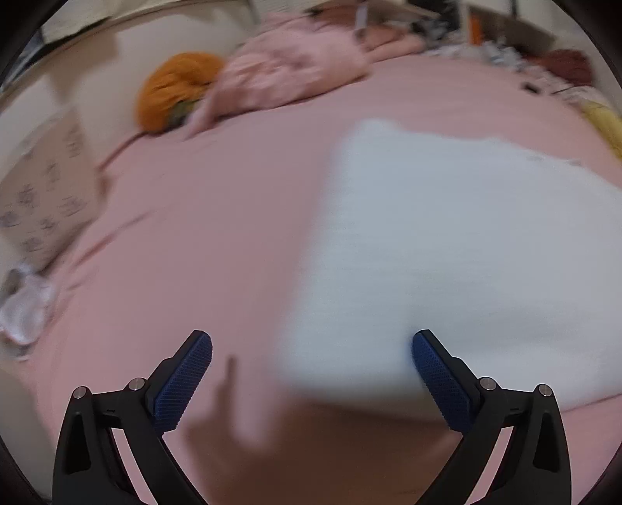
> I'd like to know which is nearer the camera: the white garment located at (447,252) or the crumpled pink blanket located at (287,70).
the white garment
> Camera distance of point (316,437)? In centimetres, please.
10.2 centimetres
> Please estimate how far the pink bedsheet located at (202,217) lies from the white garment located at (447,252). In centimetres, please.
22.4 centimetres
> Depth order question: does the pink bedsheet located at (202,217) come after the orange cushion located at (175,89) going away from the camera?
no
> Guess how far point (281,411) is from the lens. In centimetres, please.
11.2 centimetres
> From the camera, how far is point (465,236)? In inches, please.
5.5 inches
